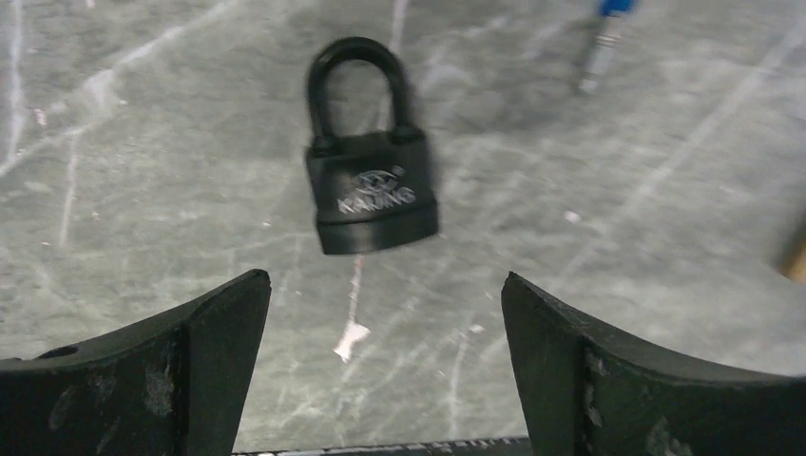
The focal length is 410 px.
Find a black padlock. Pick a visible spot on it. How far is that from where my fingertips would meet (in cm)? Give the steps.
Where the fingertips would meet: at (385, 278), depth ≈ 14.9 cm
Black padlock: at (371, 171), depth ≈ 17.0 cm
Ahead = object depth − fingertip depth = 17.0 − 14.9 = 2.1 cm
Right of the fingertips ≈ -0.7 cm
Down from the fingertips ≈ -4.2 cm
Total distance = √(ahead² + right² + down²) = √(2.1² + (-0.7)² + (-4.2)²) = 4.7 cm
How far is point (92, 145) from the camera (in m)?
0.170
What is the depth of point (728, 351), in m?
0.342
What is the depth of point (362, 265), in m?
0.228
